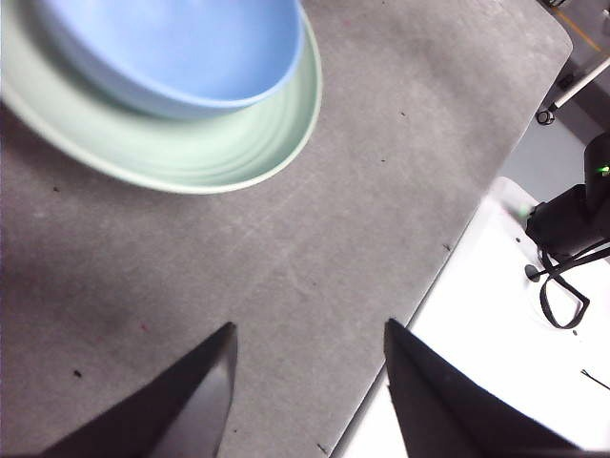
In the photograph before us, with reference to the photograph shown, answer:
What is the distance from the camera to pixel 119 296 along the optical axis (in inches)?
10.85

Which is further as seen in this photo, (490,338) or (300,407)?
(490,338)

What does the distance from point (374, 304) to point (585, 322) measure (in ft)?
0.838

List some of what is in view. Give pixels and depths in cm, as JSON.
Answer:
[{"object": "plate", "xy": [220, 154], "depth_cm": 32.2}]

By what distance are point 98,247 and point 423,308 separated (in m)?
0.257

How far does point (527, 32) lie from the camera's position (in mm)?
710

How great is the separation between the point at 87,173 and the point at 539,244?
433 mm

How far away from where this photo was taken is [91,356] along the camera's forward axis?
0.255 m

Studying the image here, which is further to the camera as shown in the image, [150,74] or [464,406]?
[150,74]

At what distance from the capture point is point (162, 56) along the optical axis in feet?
0.992

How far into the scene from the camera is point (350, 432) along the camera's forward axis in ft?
0.983

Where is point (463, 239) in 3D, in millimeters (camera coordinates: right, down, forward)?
(151, 10, 431)

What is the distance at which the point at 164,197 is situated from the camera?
31.7 cm

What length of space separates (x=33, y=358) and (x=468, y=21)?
0.671 m

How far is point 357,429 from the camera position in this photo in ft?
0.994

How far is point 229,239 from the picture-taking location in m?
0.325

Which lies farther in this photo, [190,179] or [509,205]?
[509,205]

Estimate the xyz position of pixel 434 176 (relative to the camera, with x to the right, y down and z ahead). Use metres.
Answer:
(0.128, -0.055, 0.456)
